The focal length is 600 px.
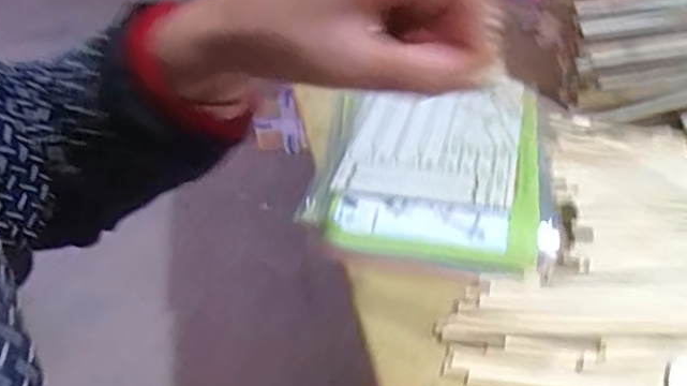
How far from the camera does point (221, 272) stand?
1450 millimetres

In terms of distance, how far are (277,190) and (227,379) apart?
56.3cm

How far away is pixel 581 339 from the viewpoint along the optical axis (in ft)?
1.09

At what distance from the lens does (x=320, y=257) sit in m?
1.45

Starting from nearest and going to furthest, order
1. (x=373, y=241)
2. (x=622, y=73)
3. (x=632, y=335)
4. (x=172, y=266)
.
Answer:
1. (x=632, y=335)
2. (x=373, y=241)
3. (x=622, y=73)
4. (x=172, y=266)

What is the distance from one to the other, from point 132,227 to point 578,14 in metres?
1.27

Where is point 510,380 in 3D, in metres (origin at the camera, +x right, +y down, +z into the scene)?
(0.091, 0.102, 0.323)

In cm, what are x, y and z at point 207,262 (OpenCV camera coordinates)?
(-33.4, 17.0, 147.4)

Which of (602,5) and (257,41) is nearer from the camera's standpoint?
(257,41)

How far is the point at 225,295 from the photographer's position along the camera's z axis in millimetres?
1401

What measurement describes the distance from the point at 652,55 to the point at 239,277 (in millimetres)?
1118

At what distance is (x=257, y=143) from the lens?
1.76m

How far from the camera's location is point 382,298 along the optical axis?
376mm

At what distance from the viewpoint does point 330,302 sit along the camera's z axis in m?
1.35

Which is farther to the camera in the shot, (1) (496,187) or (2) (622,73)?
(2) (622,73)

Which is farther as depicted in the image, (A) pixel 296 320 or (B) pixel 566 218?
(A) pixel 296 320

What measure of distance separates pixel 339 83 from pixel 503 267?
0.18 meters

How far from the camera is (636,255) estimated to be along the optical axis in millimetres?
366

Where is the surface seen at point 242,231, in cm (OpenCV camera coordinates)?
(-25.8, 9.8, 153.8)

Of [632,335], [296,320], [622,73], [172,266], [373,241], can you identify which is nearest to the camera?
[632,335]

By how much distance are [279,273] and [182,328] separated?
0.25 m

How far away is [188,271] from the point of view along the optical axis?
4.773 ft

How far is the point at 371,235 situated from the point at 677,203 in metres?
0.21
